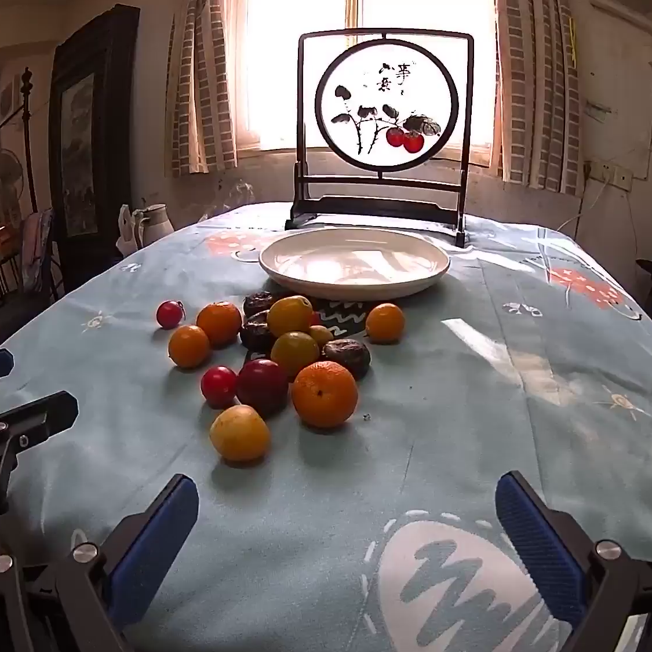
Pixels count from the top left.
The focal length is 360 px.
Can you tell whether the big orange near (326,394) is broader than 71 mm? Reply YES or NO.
NO.
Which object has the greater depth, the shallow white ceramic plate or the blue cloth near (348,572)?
The shallow white ceramic plate.
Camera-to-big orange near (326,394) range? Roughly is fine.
~229 mm.
